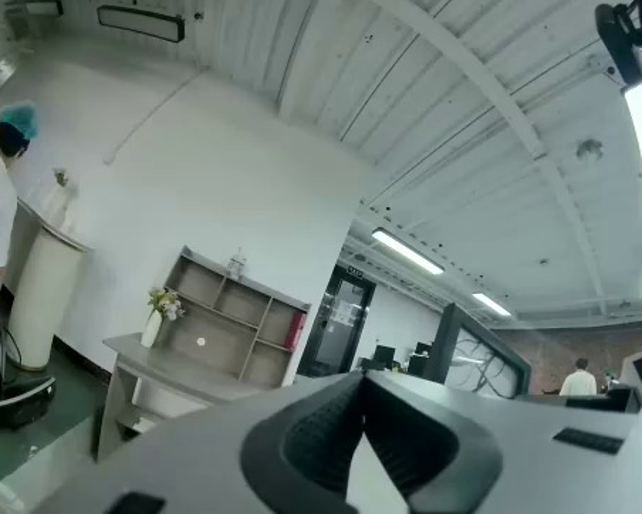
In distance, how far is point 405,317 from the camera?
489.4 cm

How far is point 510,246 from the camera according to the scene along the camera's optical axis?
2205 millimetres

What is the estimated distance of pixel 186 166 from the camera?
4.819 feet

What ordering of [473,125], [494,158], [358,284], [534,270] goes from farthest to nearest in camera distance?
[358,284] → [534,270] → [494,158] → [473,125]

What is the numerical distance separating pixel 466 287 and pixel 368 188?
2.59 metres

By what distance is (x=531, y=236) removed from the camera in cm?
186.0

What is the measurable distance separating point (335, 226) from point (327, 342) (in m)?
3.25

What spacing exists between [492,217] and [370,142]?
1648mm

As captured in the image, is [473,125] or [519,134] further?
[473,125]

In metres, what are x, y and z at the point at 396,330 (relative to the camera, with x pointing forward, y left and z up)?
(4.706, -1.781, -1.763)

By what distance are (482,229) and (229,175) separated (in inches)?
110.44

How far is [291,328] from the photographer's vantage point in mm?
1411

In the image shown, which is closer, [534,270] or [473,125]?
[473,125]

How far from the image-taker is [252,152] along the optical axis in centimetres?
167.1

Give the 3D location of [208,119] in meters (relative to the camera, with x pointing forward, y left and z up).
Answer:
(1.604, 0.993, 1.156)

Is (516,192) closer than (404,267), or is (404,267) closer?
(516,192)

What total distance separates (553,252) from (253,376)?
3651mm

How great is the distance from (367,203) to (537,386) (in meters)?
5.22

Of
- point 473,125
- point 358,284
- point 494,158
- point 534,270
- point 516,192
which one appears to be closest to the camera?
point 473,125

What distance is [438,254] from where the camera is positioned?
312.8 centimetres

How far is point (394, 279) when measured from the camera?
468.5 centimetres

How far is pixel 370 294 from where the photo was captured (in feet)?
15.72

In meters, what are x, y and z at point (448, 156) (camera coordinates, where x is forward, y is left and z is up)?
(1.664, -1.145, 0.955)
